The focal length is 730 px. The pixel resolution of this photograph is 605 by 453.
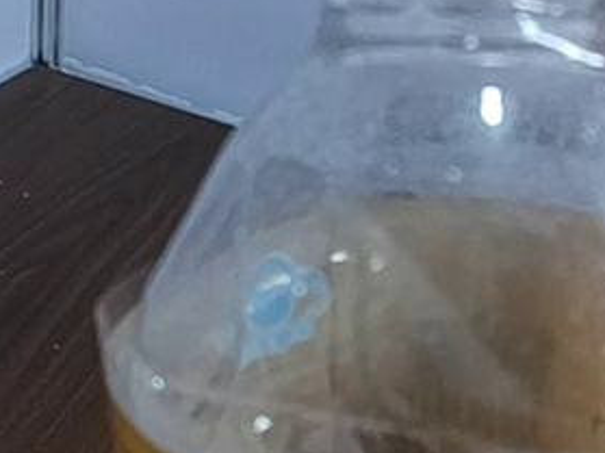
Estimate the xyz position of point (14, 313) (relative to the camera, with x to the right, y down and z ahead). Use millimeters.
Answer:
(-209, 61, 499)

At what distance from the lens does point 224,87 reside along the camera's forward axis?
2.647 feet

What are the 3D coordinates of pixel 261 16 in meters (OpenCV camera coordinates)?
(-0.047, -0.220, 0.749)

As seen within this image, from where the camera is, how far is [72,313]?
0.51 m

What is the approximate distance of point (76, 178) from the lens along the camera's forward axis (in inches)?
25.44

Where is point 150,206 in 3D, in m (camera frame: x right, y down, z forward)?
(-0.133, -0.017, 0.629)

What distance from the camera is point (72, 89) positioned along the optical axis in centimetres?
78.5

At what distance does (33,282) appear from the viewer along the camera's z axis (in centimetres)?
52.7

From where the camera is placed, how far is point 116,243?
1.898 feet

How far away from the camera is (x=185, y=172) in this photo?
0.68 meters

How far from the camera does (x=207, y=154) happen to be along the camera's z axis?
0.71 meters

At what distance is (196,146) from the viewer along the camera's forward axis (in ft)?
2.37
